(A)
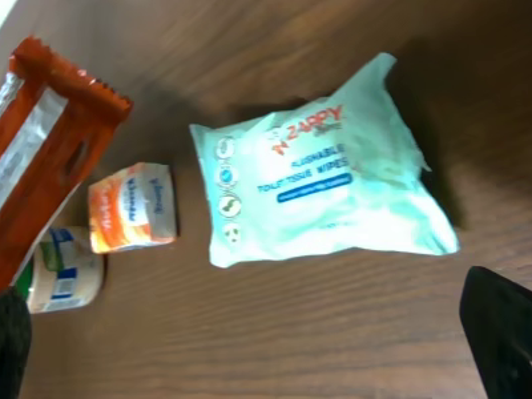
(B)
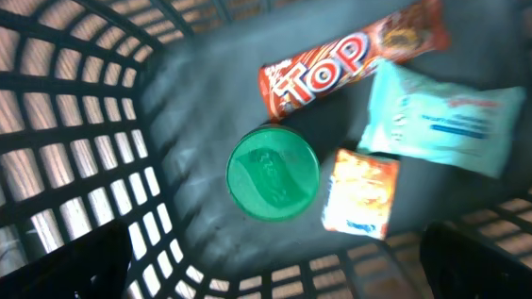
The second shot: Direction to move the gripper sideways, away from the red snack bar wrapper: left.
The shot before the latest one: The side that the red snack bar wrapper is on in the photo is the left.
